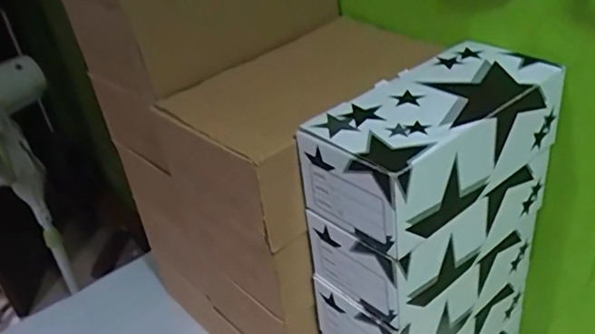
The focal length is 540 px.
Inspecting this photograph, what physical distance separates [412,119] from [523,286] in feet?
1.21

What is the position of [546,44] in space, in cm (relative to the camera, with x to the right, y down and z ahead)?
(25.4, -12.4, 55.5)

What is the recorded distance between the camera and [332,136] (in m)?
0.49

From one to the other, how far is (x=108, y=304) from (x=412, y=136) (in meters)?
0.78

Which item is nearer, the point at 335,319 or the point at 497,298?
the point at 335,319

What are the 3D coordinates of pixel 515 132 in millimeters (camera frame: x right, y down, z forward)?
(217, -34, 542)

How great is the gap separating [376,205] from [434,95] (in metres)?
0.15

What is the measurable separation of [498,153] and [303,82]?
14.30 inches

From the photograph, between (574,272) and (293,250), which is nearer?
(293,250)

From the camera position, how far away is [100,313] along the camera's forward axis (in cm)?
102.0

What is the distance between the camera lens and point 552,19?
542 mm

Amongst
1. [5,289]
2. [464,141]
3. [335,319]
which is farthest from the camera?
[5,289]

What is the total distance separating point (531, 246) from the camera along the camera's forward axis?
2.303 feet

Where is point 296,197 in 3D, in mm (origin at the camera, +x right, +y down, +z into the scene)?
(-1, 31, 548)

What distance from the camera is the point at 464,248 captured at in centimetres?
56.6

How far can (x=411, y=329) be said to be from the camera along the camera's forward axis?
1.807 ft

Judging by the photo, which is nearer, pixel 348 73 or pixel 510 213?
pixel 510 213

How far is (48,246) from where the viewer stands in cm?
174.6

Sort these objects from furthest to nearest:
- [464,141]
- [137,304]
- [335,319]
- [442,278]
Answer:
[137,304]
[335,319]
[442,278]
[464,141]

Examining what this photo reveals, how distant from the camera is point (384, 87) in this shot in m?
0.56

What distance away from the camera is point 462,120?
0.49 metres

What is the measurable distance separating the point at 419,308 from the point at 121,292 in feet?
2.27

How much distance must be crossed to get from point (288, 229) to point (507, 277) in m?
0.31
